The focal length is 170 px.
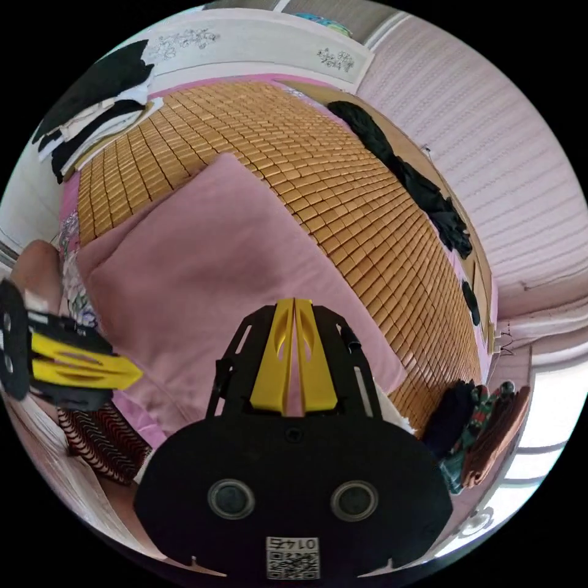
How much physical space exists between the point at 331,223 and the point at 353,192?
150 mm

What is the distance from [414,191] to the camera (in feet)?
1.591

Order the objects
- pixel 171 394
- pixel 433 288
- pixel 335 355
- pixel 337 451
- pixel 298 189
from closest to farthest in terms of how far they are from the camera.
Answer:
1. pixel 337 451
2. pixel 335 355
3. pixel 171 394
4. pixel 298 189
5. pixel 433 288

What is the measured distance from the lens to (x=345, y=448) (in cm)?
3.9

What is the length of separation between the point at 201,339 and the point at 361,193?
0.481 metres

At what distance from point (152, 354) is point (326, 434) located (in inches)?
9.79

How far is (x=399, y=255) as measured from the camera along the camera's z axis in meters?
0.382

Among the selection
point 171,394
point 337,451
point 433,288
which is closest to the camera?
point 337,451

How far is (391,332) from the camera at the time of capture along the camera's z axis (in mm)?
328

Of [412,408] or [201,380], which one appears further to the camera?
[412,408]

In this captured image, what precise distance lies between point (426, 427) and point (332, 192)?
0.699 m

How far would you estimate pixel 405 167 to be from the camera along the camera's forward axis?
1.593 ft

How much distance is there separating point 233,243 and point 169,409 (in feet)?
0.867

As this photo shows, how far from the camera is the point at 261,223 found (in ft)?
0.862

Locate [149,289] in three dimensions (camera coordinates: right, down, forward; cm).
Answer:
(-20.6, -1.6, 19.1)

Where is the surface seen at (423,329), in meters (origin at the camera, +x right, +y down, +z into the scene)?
(0.330, 0.074, 0.367)

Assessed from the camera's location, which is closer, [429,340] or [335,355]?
[335,355]

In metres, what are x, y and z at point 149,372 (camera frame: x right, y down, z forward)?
(-0.201, 0.099, 0.173)

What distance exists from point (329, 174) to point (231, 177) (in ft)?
0.807

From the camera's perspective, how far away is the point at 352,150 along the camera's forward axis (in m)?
0.432

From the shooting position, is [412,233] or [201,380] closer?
[201,380]

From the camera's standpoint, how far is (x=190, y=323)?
0.208 meters

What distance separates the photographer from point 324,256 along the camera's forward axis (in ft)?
0.963
